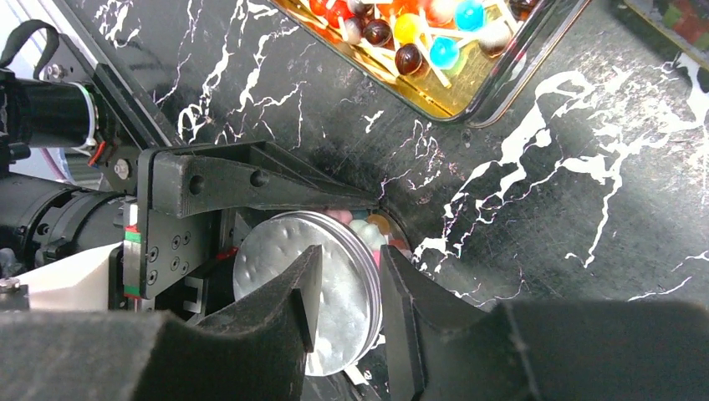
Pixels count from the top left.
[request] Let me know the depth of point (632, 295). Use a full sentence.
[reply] The depth of point (632, 295) is 16.3 cm.
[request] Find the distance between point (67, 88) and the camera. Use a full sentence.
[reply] The estimated depth of point (67, 88) from the camera is 33.5 cm.
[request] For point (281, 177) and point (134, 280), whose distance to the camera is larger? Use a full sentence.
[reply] Of the two, point (281, 177) and point (134, 280), the farther is point (281, 177).
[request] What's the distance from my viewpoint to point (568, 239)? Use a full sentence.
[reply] Along the camera's viewing axis, point (568, 239) is 17.3 cm out.
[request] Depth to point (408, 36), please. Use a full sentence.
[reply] Seen from the camera, point (408, 36) lies at a depth of 18.3 cm.
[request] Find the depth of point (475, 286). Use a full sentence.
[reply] From where the picture was taken, point (475, 286) is about 20.0 cm away.
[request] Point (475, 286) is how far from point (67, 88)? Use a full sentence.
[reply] Going straight from point (67, 88) to point (475, 286) covers 39.3 cm.
